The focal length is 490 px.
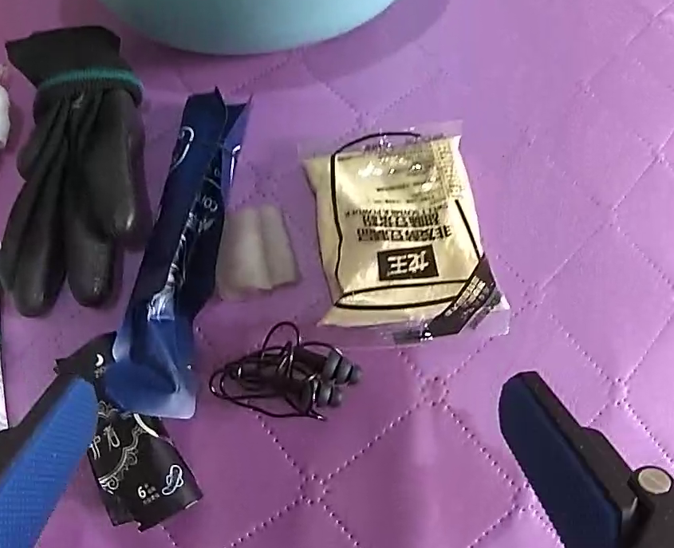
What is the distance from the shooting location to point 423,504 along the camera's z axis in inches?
6.89

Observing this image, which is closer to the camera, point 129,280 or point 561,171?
point 129,280

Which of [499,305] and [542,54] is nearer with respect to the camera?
[499,305]

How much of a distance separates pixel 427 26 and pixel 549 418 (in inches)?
9.67

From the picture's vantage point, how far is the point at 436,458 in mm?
181

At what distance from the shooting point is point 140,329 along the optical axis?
7.12 inches

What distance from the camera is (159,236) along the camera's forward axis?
190 millimetres

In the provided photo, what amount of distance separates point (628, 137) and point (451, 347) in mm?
163

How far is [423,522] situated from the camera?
0.172 meters

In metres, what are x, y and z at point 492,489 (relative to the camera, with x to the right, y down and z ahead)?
(0.063, 0.086, 0.176)

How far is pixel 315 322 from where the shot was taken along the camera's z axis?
0.202 meters

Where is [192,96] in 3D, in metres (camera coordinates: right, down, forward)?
(-0.073, -0.090, 0.229)

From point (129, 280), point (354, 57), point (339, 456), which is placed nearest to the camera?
point (339, 456)

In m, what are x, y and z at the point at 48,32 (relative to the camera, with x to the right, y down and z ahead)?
(-0.146, -0.121, 0.195)

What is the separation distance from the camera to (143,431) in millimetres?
166

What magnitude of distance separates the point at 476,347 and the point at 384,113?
0.409 ft

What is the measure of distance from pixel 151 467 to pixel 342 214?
0.409 ft

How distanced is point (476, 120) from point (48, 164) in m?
0.212

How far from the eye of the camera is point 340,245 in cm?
19.8

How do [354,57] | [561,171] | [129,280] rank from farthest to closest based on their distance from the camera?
[354,57], [561,171], [129,280]

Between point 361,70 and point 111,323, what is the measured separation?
18.2cm

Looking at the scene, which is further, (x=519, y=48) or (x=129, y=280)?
(x=519, y=48)

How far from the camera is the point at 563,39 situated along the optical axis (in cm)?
26.2
